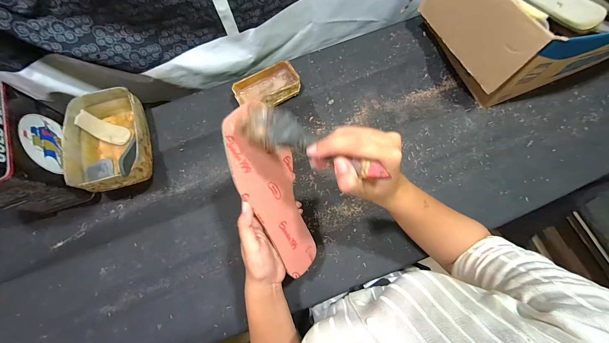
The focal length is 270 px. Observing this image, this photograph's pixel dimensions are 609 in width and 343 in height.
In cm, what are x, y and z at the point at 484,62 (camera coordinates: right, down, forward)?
(30.4, -18.4, 44.8)

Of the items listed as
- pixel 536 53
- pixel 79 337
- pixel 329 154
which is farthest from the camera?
pixel 79 337

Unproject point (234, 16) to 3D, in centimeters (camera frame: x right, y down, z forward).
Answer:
(-16.2, -36.0, 61.6)

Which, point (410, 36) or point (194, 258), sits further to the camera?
point (410, 36)

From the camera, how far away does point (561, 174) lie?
46.3 centimetres

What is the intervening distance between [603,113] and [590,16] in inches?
9.35

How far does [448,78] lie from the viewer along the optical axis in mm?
580

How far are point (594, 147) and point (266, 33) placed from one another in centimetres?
73.3

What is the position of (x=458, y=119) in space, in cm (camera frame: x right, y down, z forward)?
(29.8, -10.2, 51.4)

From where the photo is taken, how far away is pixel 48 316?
1.438 feet

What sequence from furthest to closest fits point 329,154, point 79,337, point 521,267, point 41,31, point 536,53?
1. point 41,31
2. point 79,337
3. point 536,53
4. point 521,267
5. point 329,154

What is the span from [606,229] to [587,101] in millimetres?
371

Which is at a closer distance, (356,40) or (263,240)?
(263,240)

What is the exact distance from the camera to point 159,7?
538mm

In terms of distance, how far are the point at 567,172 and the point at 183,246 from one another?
2.260 ft

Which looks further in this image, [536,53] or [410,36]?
[410,36]

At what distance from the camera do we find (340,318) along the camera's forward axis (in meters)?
0.30

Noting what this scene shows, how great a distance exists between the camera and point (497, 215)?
454mm

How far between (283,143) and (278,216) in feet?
0.39

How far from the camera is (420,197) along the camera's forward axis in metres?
0.32

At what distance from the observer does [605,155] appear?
0.47m

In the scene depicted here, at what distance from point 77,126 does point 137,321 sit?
363 millimetres

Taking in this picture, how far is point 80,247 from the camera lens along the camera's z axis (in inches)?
19.40
